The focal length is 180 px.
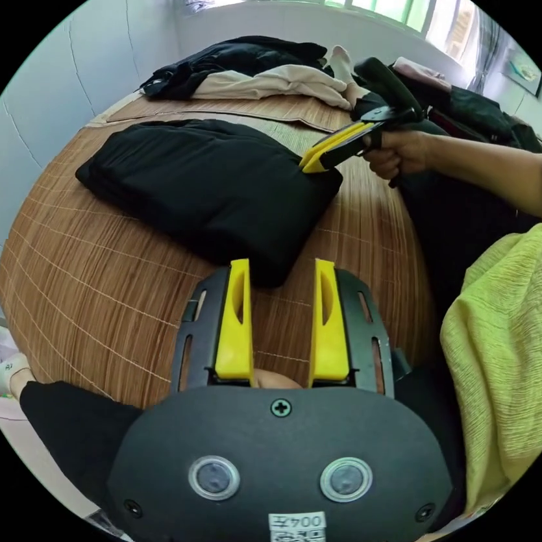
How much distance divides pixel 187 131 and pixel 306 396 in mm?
423

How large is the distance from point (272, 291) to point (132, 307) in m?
0.22

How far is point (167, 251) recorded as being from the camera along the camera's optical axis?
0.886ft

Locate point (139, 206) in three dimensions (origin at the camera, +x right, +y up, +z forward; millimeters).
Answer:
(-222, 105, 252)

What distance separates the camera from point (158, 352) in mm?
218

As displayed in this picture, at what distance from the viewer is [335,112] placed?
483 mm

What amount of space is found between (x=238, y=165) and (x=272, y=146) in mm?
90

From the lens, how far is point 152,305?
240mm

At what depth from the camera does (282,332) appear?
240 millimetres

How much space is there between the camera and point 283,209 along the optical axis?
0.24 metres

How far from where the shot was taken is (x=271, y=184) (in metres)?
0.25

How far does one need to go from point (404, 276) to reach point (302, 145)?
1.233 feet

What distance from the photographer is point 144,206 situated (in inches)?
9.77

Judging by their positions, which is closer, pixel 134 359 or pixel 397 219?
pixel 134 359

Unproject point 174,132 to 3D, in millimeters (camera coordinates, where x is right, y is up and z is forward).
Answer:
(-196, 270, 272)

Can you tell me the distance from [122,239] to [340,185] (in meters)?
0.44

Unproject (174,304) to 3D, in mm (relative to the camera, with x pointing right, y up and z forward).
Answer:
(-141, -49, 244)

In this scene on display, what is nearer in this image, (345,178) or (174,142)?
(174,142)

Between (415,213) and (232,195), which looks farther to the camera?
(415,213)

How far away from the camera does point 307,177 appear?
269 millimetres

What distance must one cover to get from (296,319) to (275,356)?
58 mm
